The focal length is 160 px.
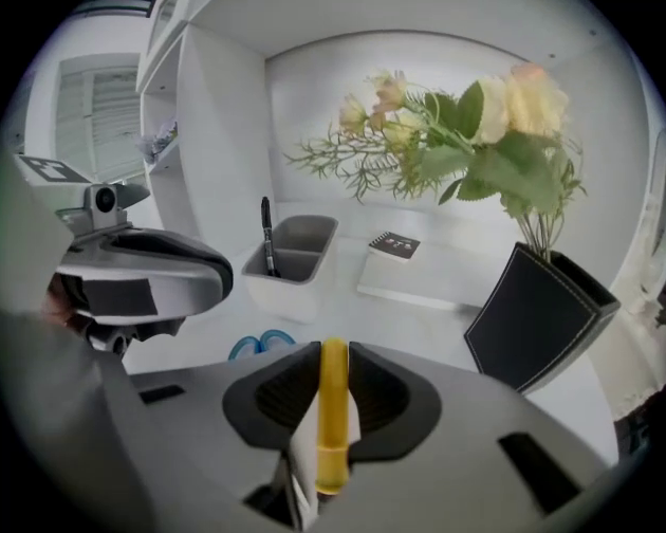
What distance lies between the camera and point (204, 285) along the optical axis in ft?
0.218

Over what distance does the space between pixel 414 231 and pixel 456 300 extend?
0.667 ft

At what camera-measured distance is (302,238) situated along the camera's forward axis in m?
0.251

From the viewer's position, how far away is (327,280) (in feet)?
0.642

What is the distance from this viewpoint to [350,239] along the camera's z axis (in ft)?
1.268

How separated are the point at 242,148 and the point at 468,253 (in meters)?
0.551

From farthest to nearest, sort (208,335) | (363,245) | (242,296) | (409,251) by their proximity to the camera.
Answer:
(363,245), (409,251), (242,296), (208,335)

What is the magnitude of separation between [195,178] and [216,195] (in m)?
0.054

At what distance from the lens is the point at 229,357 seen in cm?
13.0

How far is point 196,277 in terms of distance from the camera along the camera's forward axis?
0.063 m

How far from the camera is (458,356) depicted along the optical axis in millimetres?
129

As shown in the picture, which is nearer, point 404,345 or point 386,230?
point 404,345

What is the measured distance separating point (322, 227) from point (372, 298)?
0.124 m

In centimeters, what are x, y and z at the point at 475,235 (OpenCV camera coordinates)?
(32.2, -7.1, 28.7)

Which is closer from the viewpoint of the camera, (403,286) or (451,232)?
(403,286)

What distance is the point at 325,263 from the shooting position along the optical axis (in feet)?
0.575

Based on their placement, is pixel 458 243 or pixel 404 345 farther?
pixel 458 243

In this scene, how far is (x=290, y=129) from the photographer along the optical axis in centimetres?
32.7

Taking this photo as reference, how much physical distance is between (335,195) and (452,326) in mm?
362

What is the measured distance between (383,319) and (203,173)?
382 mm

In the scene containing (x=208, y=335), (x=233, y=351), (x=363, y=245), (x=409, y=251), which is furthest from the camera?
(x=363, y=245)

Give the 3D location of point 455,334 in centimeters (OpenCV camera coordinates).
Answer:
(14.3, 8.0, 15.2)

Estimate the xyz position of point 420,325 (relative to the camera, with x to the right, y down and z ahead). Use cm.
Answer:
(10.3, 7.0, 16.9)
